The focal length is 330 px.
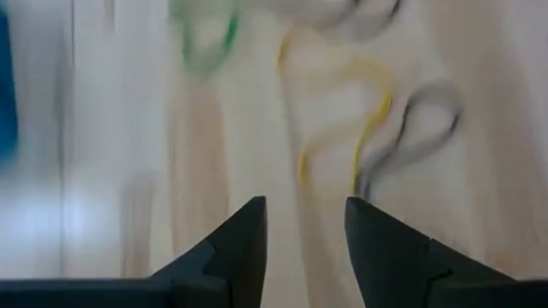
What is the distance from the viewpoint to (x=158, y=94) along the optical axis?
24.1 cm

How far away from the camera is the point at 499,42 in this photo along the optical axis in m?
0.171

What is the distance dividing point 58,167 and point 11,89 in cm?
9.7

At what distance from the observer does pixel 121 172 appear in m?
0.242

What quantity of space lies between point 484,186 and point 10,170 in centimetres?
35.4

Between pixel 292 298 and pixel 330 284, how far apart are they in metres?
0.024

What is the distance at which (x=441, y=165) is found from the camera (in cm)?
17.2

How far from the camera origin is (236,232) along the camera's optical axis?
7.9 cm

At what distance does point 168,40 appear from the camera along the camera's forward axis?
24.6 cm

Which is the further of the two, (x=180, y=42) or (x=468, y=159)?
(x=180, y=42)

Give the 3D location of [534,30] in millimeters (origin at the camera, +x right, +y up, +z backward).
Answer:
(134, 64, -166)

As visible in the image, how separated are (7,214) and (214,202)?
197mm

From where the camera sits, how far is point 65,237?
25.0 centimetres

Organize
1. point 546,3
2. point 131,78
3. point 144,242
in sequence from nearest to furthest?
point 546,3 → point 144,242 → point 131,78

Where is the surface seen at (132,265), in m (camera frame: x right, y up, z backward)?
(-0.098, -0.077, -0.226)

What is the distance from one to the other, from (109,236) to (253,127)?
0.133 meters

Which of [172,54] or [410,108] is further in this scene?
[172,54]

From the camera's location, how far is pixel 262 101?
21.2 centimetres

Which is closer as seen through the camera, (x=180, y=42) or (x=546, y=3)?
(x=546, y=3)

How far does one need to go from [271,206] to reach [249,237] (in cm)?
12.4

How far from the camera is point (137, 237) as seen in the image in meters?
0.229

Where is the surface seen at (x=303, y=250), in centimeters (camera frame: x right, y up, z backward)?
(1.7, -5.6, -18.9)

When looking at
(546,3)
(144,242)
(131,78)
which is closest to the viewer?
(546,3)
